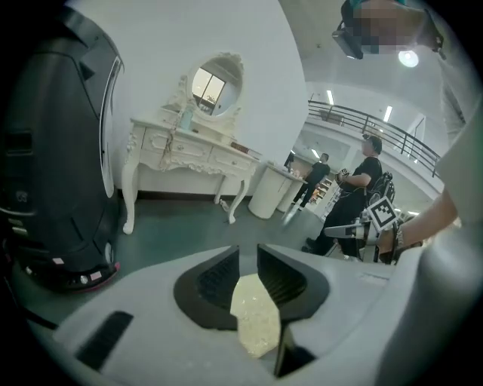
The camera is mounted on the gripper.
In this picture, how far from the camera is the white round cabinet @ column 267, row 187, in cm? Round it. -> 150 cm
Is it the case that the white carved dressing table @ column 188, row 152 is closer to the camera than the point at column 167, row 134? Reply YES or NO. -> NO
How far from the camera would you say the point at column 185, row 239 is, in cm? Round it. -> 82 cm
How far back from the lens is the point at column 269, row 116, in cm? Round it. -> 128 cm
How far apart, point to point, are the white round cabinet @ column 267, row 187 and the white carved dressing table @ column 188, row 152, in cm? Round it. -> 111 cm
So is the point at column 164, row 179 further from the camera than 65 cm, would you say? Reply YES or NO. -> YES
